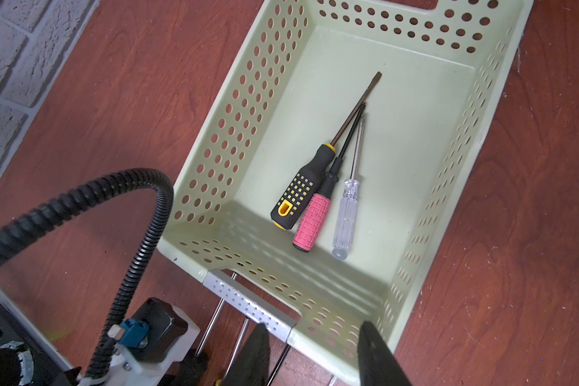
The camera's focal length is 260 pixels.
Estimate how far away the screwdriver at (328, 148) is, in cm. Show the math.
Physical span ≈ 19.0 cm
Edges: (277, 225), (380, 72)
Span in pixels = √((380 - 277)² + (225 - 72)²) = 184 px
Distance from the camera = focal length × physical span / span in pixels = 260 × 19.0 / 184 = 26.8 cm
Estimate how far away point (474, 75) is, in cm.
26.2
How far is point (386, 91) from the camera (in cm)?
28.1
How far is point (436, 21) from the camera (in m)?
0.24
